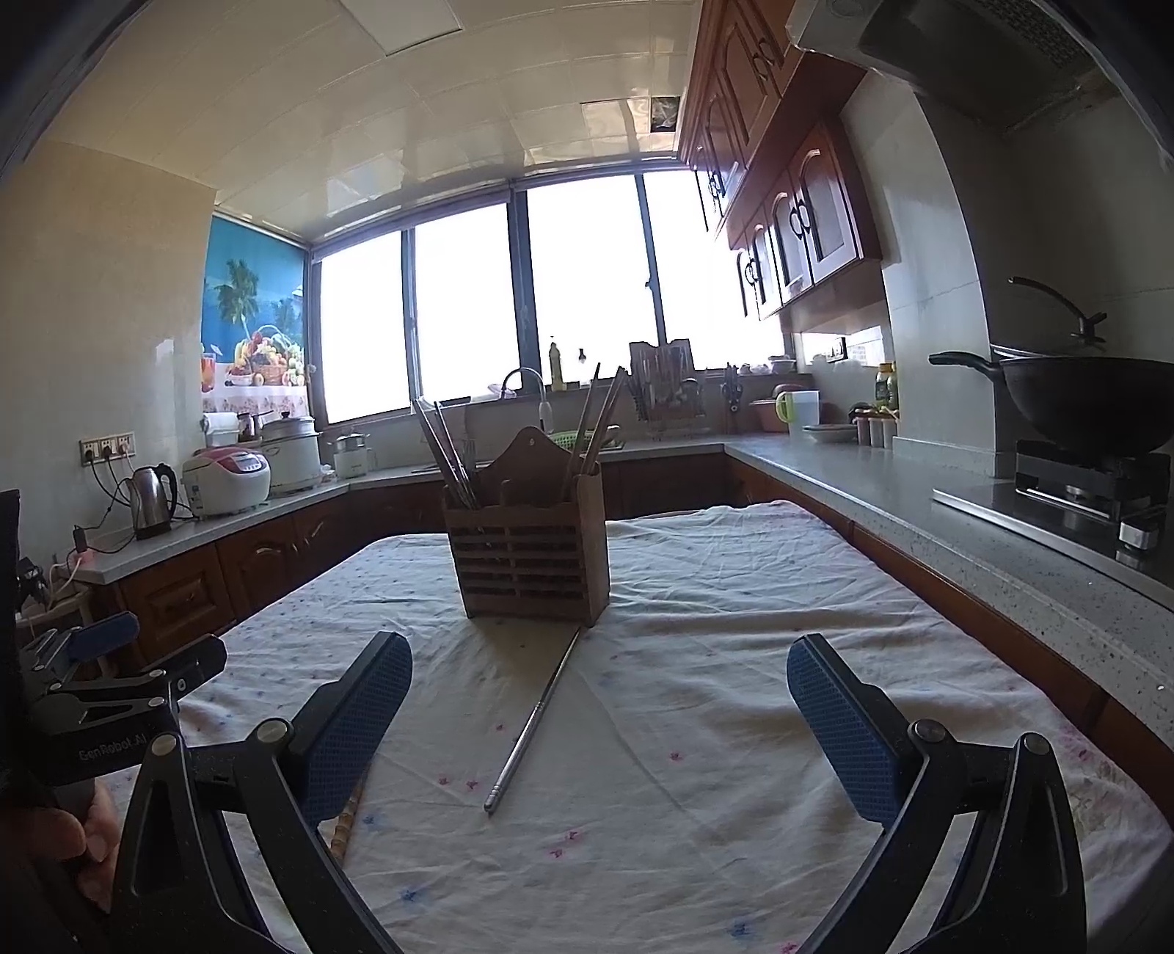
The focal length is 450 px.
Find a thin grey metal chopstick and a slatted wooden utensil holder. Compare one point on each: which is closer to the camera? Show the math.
Thin grey metal chopstick: at (536, 713), depth ~ 27.9 cm
Slatted wooden utensil holder: at (527, 555), depth ~ 41.2 cm
Depths: 27.9 < 41.2
Closer: thin grey metal chopstick
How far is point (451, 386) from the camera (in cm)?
225.5
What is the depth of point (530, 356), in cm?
216.9
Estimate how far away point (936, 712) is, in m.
0.195
